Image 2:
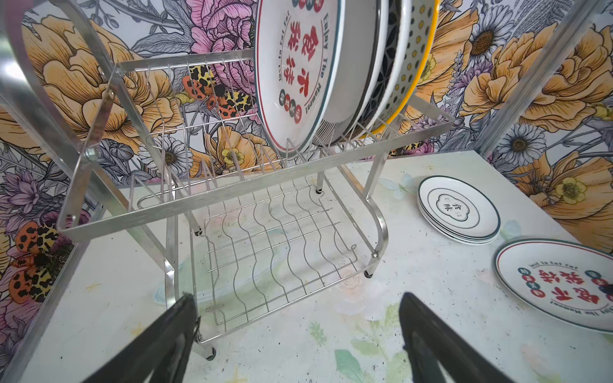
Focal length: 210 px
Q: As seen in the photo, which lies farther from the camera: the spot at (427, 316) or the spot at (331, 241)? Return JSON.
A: {"result": "spot at (331, 241)"}
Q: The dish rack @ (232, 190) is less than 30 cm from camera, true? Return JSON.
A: {"result": true}
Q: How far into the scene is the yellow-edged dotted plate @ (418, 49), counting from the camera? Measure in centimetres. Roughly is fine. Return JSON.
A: {"result_cm": 16}
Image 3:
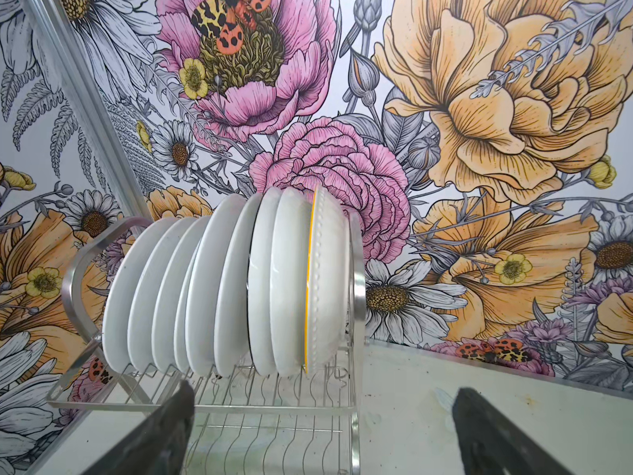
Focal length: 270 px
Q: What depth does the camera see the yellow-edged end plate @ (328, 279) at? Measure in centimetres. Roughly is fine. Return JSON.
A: {"result_cm": 23}
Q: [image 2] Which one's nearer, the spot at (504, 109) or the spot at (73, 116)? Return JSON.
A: {"result": "spot at (73, 116)"}
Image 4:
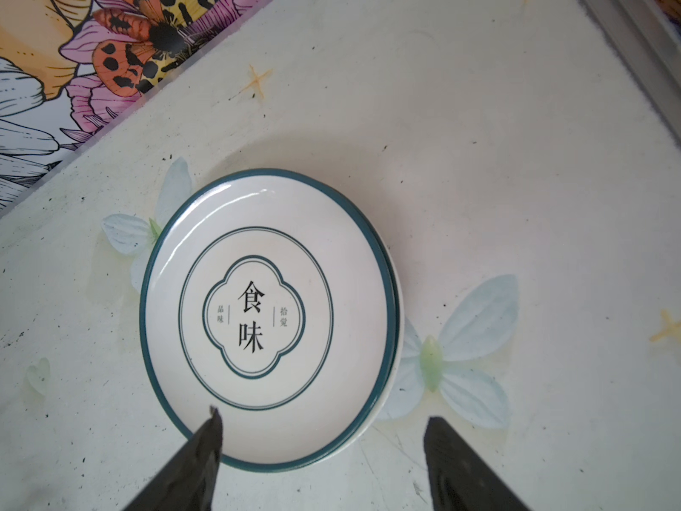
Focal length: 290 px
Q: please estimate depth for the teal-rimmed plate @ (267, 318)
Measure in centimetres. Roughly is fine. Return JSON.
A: {"result_cm": 19}
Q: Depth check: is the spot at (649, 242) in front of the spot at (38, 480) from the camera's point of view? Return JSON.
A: {"result": true}
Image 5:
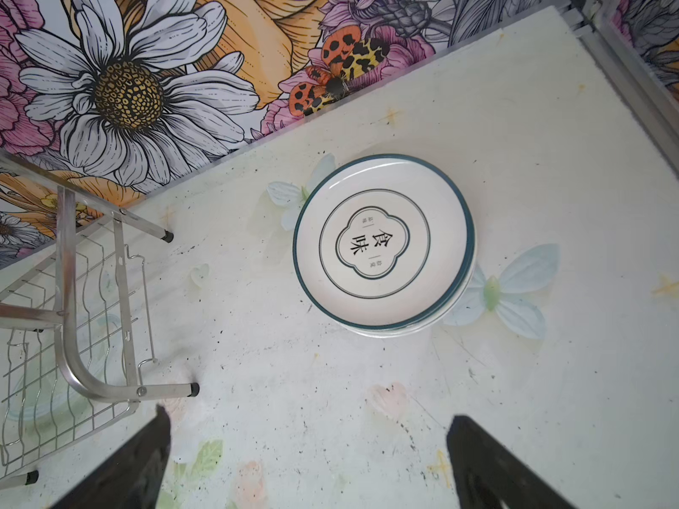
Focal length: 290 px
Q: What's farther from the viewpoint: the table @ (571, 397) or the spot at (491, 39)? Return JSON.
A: {"result": "spot at (491, 39)"}
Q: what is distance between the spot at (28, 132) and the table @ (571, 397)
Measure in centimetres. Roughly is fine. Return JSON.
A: {"result_cm": 69}
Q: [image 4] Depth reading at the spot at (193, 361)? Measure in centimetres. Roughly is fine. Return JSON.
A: {"result_cm": 20}
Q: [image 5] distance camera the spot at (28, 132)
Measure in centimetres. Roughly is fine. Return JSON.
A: {"result_cm": 36}
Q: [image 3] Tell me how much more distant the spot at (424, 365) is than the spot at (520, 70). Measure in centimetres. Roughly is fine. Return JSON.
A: {"result_cm": 24}
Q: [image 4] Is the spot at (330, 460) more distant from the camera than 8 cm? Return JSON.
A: {"result": true}
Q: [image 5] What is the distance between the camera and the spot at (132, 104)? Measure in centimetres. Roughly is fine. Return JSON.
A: {"result_cm": 37}
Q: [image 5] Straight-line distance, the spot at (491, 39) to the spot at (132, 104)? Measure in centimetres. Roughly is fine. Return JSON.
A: {"result_cm": 47}
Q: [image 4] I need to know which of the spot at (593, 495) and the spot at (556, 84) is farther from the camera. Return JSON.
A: {"result": "spot at (556, 84)"}
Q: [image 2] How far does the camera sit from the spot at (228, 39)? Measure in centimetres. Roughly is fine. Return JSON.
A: {"result_cm": 43}
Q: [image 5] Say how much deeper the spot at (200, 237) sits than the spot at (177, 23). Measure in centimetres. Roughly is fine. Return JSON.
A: {"result_cm": 11}
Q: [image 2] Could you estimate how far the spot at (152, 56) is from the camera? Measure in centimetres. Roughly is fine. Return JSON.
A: {"result_cm": 43}
